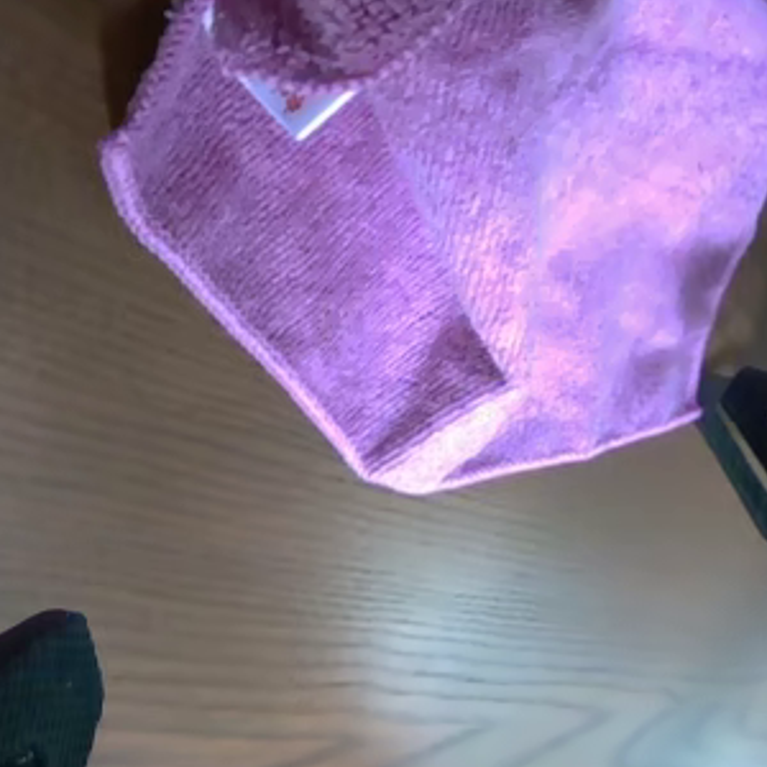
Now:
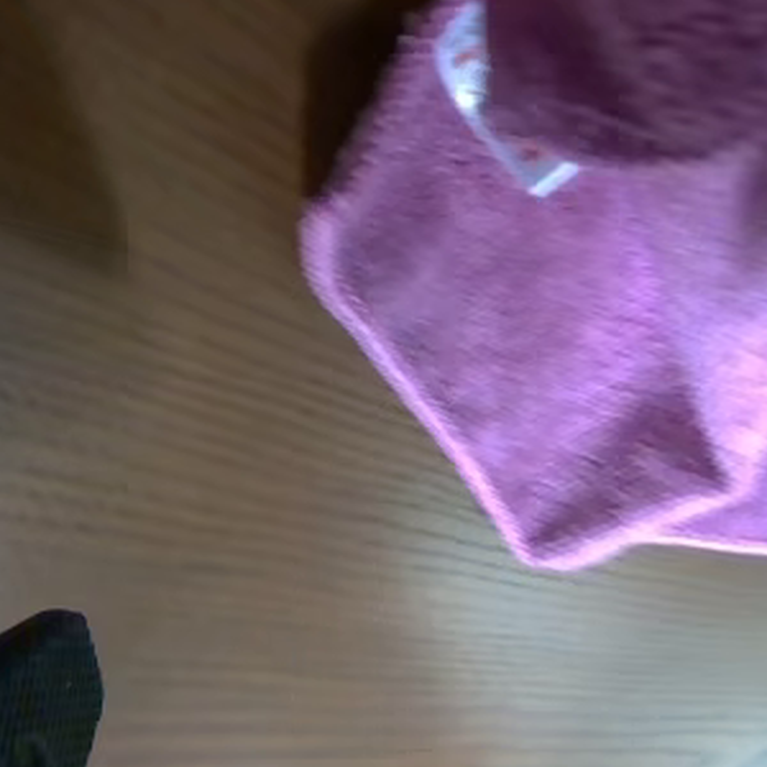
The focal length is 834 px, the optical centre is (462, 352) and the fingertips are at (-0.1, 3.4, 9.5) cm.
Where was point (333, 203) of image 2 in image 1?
[120, 139]
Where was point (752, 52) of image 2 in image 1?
out of view
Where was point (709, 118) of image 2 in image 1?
[369, 46]
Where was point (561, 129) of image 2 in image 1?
[272, 63]
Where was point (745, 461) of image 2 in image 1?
[510, 355]
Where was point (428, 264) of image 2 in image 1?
[229, 206]
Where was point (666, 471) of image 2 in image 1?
[463, 378]
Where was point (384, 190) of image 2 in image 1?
[180, 142]
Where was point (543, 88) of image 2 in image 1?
[259, 35]
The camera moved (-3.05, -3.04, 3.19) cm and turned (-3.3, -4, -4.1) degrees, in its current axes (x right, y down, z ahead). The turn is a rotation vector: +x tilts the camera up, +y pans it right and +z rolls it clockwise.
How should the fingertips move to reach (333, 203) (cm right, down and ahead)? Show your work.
In image 1: (120, 139)
Lens distortion: small
Without the rotation = (120, 139) rotated by (3.3, 4, 4.1) degrees = (198, 71)
Parallax in x = 198 - 333 = -135 px
Pixels from centre = 198 - 462 = -264 px
Depth = (focal length × move right - pixels from centre × move ahead) / parallax = (834 × (-3.05) - (-264) × 3.19) / (-135) = (-2543.7 - (-842.16)) / (-135) = -1701.54 / (-135) = 12.6 cm
Right of the camera = (x - centre x) × depth / focal length = (333 - 462) × 12.6 / 834 = -1.9 cm
Down from the camera = (y - centre y) × depth / focal length = (203 - 352) × 12.6 / 834 = -2.3 cm
Offset = (right, down, depth) - fingertips = (-1.9, -2.3, 12.6) - (-0.1, 3.4, 9.5) = (-1.8, -5.7, 3.1) cm
If I closed now, would that point be between the fingertips? no
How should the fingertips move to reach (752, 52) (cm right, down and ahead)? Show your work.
In image 1: out of view, so can't triangulate
Estimated depth ≈ 8.7 cm
Right of the camera = (x - centre x) × depth / focal length = (752 - 462) × 8.7 / 834 = 3.0 cm
Down from the camera = (y - centre y) × depth / focal length = (52 - 352) × 8.7 / 834 = -3.1 cm
Offset = (right, down, depth) - fingertips = (3.0, -3.1, 8.7) - (-0.1, 3.4, 9.5) = (3.1, -6.5, -0.8) cm
If I closed now, would that point be between the fingertips? no
